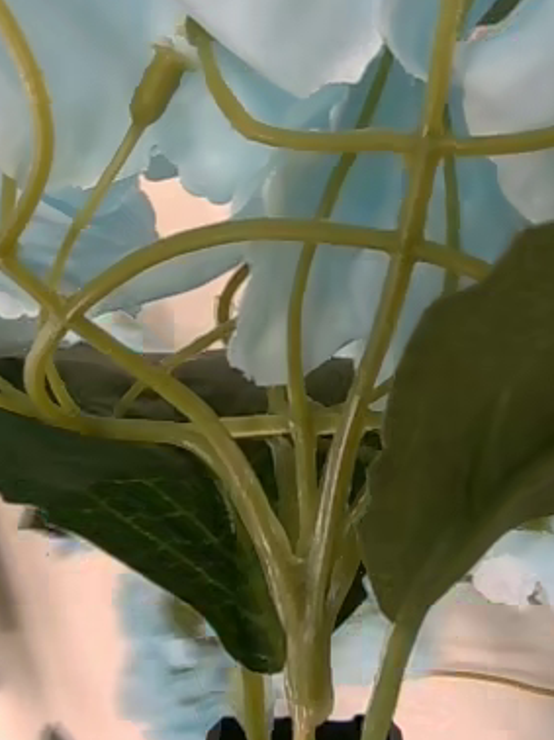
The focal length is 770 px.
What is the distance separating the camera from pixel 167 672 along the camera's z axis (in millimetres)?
452

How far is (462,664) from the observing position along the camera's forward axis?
391mm

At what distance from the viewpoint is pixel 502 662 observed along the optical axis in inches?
14.72

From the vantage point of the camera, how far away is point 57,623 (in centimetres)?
71.2

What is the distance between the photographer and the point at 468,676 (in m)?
0.39

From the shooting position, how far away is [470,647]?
1.263ft

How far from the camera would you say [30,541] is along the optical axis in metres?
0.71

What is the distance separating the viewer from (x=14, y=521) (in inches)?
28.43

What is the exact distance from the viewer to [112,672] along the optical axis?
2.174ft
